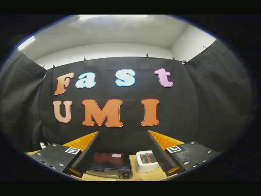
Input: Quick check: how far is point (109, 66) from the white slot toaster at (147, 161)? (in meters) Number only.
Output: 1.057
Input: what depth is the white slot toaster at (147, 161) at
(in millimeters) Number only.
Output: 422
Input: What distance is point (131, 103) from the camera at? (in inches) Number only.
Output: 31.6
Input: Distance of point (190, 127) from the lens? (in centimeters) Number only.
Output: 78.3
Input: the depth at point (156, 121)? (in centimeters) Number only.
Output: 77.5
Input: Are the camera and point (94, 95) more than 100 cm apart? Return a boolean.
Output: False
